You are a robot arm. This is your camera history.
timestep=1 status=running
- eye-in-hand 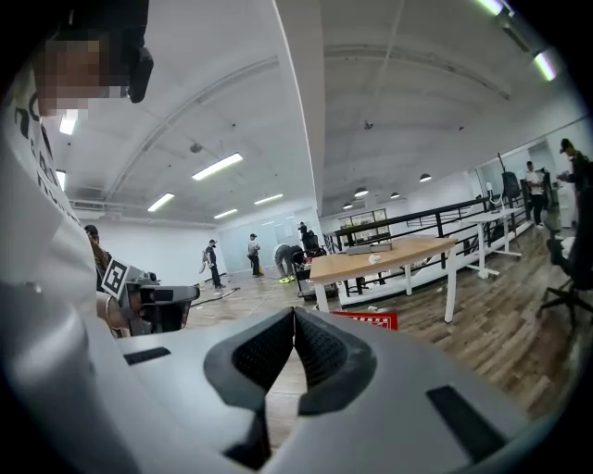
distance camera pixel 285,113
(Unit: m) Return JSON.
{"result_m": 2.36}
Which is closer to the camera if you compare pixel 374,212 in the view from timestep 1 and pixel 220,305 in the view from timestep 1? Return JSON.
{"result": "pixel 220,305 in the view from timestep 1"}
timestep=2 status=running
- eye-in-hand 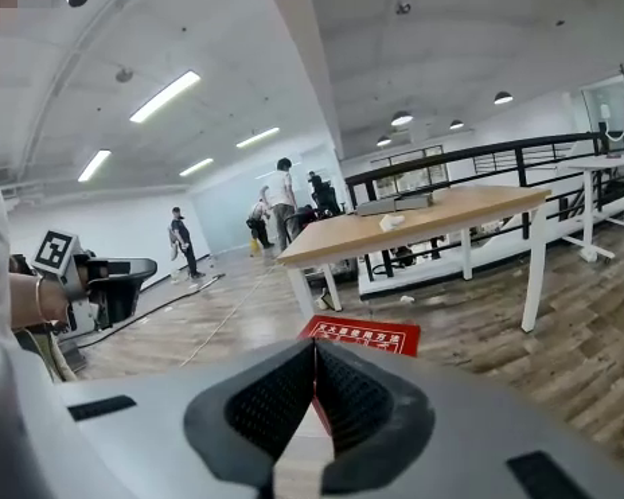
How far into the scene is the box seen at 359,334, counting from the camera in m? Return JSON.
{"result_m": 0.56}
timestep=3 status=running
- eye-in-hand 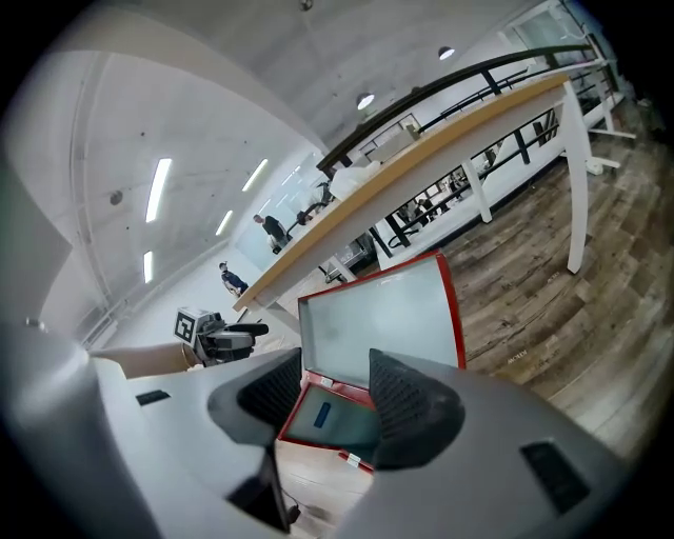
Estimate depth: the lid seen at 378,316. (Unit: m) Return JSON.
{"result_m": 0.25}
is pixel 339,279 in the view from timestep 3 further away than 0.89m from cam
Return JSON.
{"result": true}
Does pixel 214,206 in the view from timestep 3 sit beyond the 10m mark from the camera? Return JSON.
{"result": false}
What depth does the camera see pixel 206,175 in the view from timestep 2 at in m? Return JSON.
{"result_m": 5.66}
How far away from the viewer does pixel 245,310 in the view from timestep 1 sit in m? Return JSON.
{"result_m": 2.21}
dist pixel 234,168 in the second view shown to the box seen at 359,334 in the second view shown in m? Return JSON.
{"result_m": 6.15}
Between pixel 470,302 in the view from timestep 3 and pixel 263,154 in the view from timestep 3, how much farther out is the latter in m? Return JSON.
{"result_m": 3.38}
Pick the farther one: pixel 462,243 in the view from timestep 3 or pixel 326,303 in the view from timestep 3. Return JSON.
{"result": "pixel 462,243 in the view from timestep 3"}
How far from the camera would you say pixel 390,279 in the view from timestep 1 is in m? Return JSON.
{"result_m": 1.88}
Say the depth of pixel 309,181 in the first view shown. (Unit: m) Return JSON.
{"result_m": 5.63}
